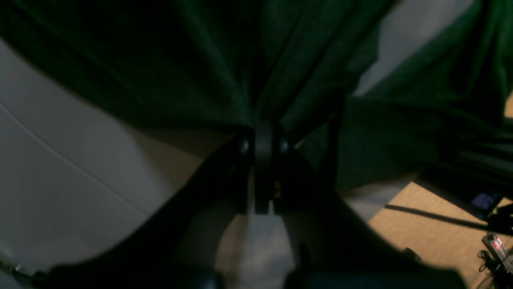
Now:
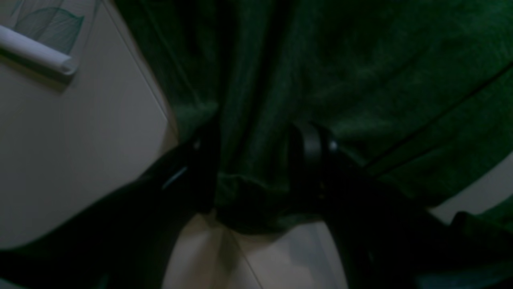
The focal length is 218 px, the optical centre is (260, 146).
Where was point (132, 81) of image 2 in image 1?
out of view
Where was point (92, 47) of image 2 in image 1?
out of view
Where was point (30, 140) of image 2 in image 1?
out of view
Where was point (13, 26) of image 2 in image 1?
out of view
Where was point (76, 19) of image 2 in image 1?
out of view
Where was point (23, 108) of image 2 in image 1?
out of view
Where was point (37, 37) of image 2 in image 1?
out of view
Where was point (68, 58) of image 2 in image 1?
out of view
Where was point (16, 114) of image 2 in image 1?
out of view
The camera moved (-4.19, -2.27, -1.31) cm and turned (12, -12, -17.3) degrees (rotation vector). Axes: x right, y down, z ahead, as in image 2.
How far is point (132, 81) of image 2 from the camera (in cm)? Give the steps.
In image 1: out of view, so can't triangulate
Depth ≈ 16.6 cm
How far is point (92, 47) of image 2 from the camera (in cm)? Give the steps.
In image 1: out of view, so can't triangulate
Depth ≈ 17.1 cm
